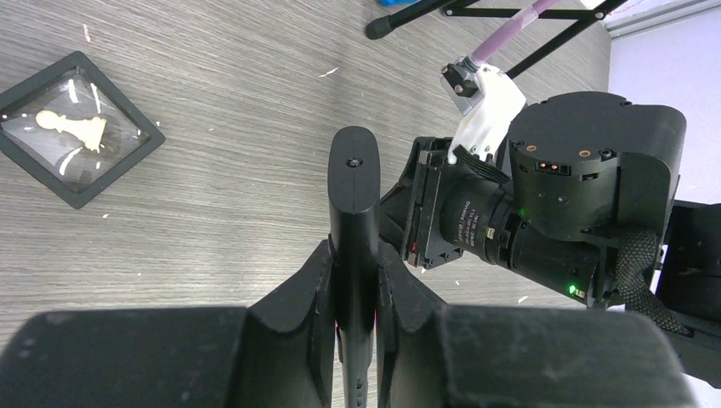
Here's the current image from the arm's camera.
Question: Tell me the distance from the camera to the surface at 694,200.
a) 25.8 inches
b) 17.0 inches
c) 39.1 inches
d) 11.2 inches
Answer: a

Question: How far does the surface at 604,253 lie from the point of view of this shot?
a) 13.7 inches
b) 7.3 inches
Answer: b

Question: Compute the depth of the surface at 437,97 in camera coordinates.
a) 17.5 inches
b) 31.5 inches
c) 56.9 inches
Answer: a

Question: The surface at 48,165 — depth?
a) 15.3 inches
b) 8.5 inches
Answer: b

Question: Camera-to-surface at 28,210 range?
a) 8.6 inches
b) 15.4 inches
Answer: a

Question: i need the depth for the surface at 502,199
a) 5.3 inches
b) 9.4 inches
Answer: b

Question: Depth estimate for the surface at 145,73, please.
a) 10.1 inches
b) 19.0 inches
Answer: a

